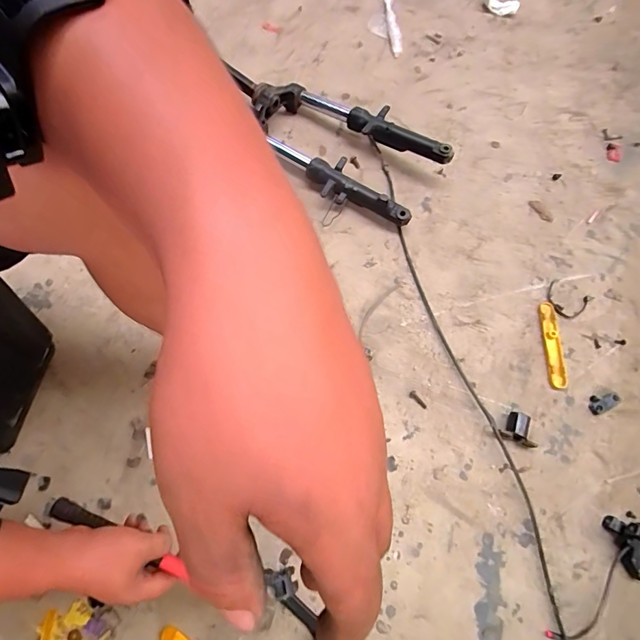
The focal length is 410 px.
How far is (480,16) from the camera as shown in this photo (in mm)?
976

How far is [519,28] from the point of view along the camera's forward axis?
3.310 ft

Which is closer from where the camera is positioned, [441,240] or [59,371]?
[59,371]

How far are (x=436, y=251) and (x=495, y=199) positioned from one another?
0.189 m

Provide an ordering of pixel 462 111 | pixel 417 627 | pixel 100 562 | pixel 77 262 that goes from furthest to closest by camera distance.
pixel 462 111
pixel 77 262
pixel 417 627
pixel 100 562

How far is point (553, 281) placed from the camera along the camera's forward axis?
78.4 cm

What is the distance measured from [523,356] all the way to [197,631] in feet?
2.150

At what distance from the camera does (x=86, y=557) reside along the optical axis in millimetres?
389

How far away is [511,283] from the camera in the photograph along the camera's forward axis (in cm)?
77.8

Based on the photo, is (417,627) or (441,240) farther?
(441,240)

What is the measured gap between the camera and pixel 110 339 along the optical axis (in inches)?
27.44

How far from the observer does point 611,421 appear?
0.706 meters

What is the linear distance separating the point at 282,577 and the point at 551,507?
0.418m

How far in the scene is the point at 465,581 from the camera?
2.012 feet

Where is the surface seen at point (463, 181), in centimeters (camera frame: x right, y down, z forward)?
(29.4, -28.7, 85.9)

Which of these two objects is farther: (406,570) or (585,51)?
(585,51)

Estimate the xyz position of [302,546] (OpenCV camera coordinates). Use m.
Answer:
(-0.006, 0.067, 0.124)

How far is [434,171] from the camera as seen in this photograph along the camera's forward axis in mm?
842

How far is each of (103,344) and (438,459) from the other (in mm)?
588

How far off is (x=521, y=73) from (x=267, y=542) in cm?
109.4

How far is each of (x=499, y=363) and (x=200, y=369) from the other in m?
0.702

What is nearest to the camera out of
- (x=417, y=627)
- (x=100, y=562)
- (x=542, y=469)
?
(x=100, y=562)

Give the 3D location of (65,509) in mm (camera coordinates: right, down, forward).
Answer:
(-296, 218, 470)
